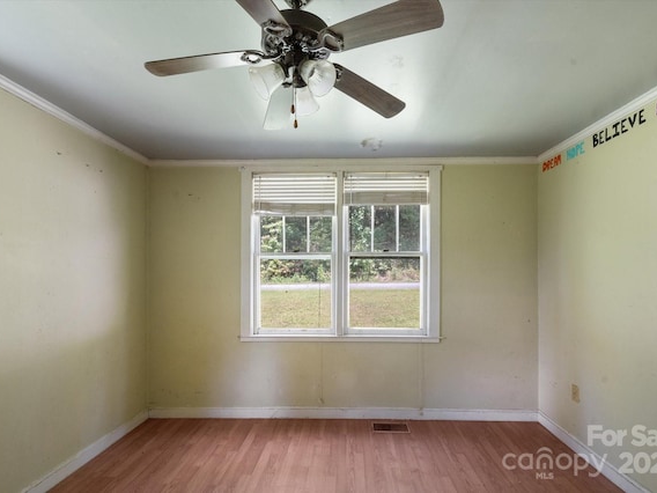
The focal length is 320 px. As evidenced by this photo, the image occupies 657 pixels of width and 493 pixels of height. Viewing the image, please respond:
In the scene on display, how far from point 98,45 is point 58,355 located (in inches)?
73.1

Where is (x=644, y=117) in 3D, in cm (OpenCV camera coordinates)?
(183, -75, 182)

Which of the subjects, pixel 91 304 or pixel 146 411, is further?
pixel 146 411

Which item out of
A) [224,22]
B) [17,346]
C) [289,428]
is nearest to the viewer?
[224,22]

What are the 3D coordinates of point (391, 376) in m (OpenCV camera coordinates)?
(0.58, 1.20, 2.95)

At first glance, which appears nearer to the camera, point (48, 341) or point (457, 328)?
point (48, 341)

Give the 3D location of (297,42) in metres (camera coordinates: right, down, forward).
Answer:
(-0.10, -0.67, 1.06)

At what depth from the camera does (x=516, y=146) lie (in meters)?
2.64

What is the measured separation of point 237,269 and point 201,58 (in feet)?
7.16

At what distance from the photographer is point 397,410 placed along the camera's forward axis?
9.61ft

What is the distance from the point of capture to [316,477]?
216 centimetres

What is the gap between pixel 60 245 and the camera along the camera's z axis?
84.9 inches

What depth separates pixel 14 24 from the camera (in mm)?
1340

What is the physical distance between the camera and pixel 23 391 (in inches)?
74.4

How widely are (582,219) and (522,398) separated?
1671 millimetres

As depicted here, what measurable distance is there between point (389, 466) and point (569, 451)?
55.1 inches

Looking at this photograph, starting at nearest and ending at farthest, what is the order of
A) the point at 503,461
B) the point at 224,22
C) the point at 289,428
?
1. the point at 224,22
2. the point at 503,461
3. the point at 289,428

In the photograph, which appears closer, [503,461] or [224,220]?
[503,461]

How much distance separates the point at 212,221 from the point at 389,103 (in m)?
2.21

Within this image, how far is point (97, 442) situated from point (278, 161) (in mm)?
2639

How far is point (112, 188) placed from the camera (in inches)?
104

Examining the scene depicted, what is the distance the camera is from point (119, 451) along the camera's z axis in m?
2.49

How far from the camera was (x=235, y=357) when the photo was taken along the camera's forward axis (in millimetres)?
3016
